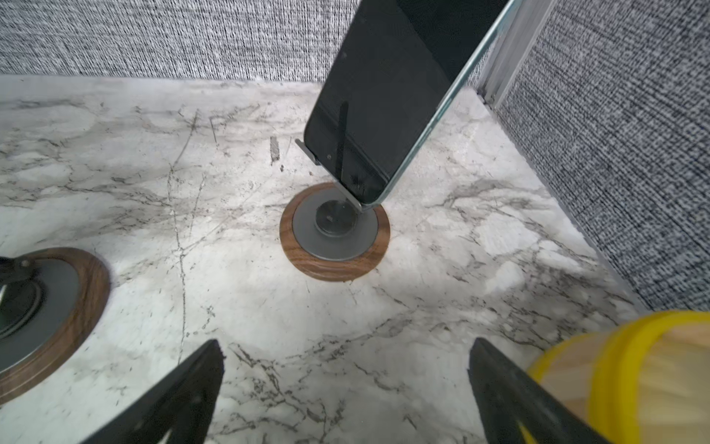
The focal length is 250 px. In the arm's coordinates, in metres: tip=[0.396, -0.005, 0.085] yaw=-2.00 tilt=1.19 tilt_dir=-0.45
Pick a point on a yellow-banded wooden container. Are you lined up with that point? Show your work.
Yellow-banded wooden container: at (633, 384)
Spot straight below the gripper: (336, 388)
Error right in the image ~ 0.118 m
Error up in the image ~ -0.009 m
Image right, in the arm's axes = (cos(yaw), sin(yaw)) = (cos(-2.00), sin(-2.00)) = (-0.416, -0.909)
Image up, in the arm's axes = (-sin(yaw), cos(yaw)) = (0.909, -0.416)
Move = error right * image right + error up * image up = 0.118 * (-0.416, -0.909) + (-0.009) * (0.909, -0.416) = (-0.057, -0.104) m
New position = tip + move = (0.396, -0.005) + (-0.057, -0.104) = (0.339, -0.109) m
Length of the move = sqrt((-0.057)**2 + (-0.104)**2) = 0.119 m
Lined up (within 0.02 m)? 0.119 >= 0.02, so no
